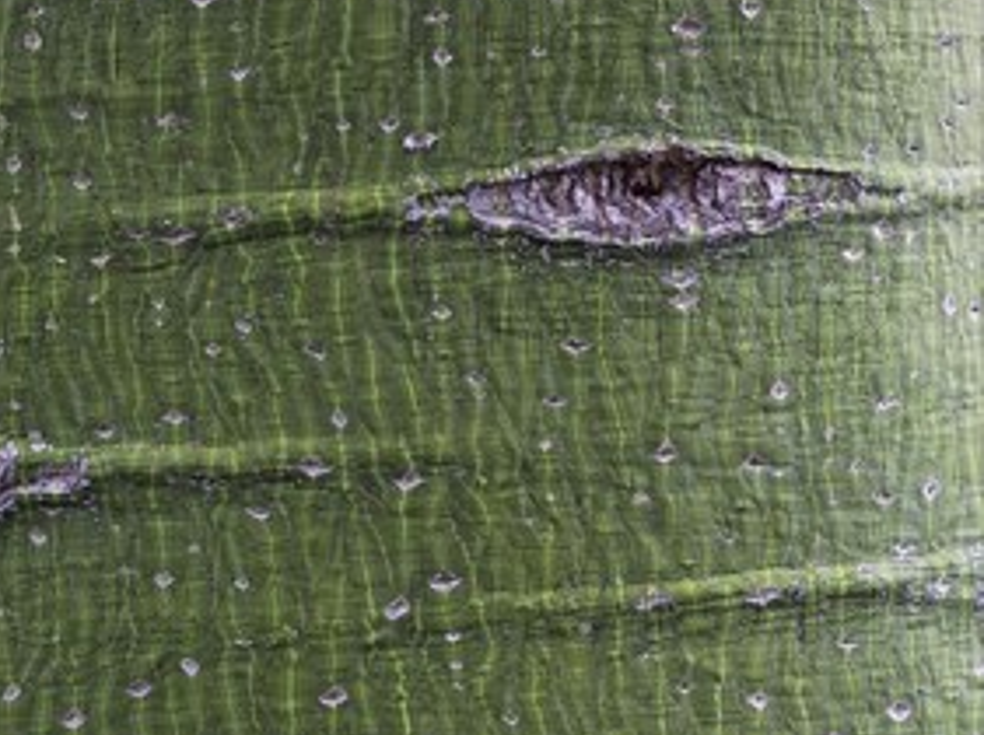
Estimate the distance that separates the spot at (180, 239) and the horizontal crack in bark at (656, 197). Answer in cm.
10.9
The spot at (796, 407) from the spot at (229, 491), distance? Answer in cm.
13.3
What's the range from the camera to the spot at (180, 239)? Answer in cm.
79.8
